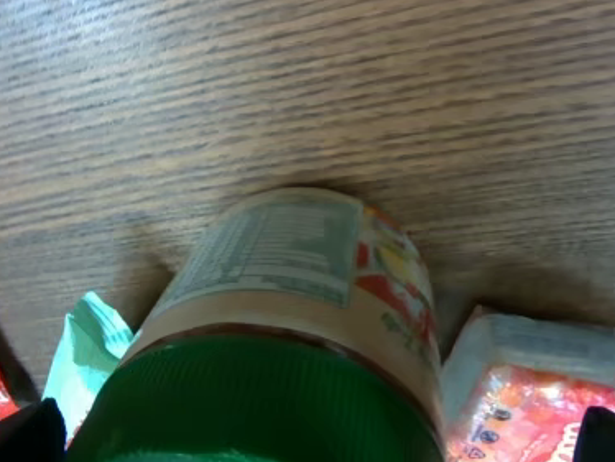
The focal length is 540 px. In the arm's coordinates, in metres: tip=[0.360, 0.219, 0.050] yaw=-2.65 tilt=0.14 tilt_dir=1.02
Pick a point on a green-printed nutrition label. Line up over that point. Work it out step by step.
Green-printed nutrition label: at (278, 247)
Where the gripper would land: (346, 254)
Error right in the image ≈ -0.011 m
Error up in the image ≈ 0.022 m
Image right, in the arm's axes = (cos(yaw), sin(yaw)) = (cos(-2.65), sin(-2.65)) = (-0.882, -0.472)
Image up, in the arm's axes = (-sin(yaw), cos(yaw)) = (0.472, -0.882)
Move = error right × image right + error up × image up = -0.011 × (-0.882, -0.472) + 0.022 × (0.472, -0.882) = (0.020, -0.014) m
Goal = tip + move = (0.360, 0.219) + (0.020, -0.014) = (0.380, 0.205) m
Distance to move = √(0.020² + (-0.014)²) = 0.024 m
Lined up already (within 0.02 m)? 0.024 ≥ 0.02, so no
